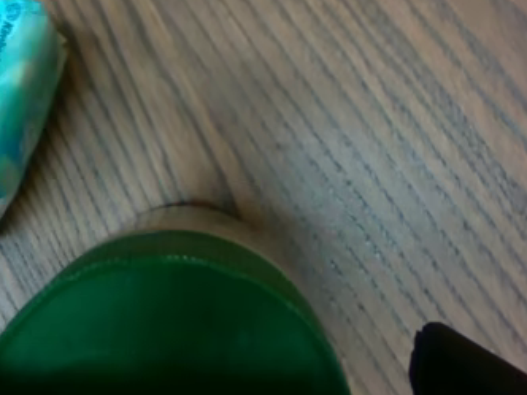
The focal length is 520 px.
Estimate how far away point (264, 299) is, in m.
0.076
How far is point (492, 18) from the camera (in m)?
0.166
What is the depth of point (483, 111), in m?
0.166
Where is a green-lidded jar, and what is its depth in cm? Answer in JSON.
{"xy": [165, 349], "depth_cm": 7.6}
